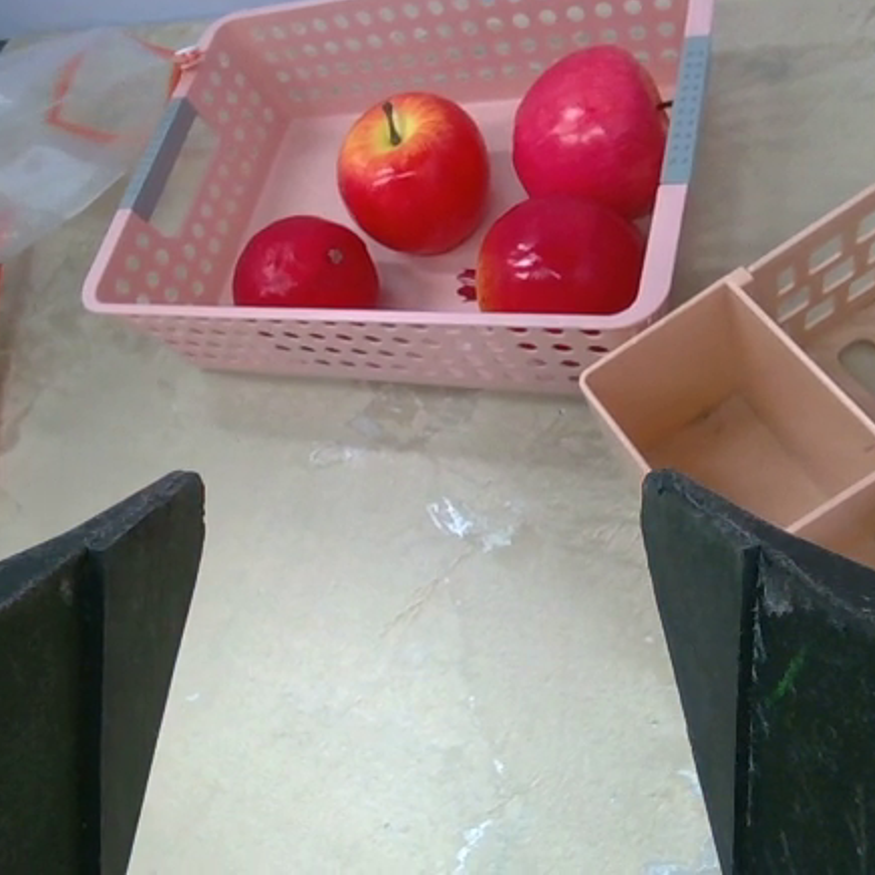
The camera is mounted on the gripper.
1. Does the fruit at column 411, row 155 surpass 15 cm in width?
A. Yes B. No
B. No
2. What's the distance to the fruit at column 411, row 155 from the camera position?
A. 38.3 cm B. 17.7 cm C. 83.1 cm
A. 38.3 cm
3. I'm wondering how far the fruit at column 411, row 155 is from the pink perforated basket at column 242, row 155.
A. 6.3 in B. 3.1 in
A. 6.3 in
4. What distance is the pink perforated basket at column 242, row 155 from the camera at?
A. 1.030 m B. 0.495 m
B. 0.495 m
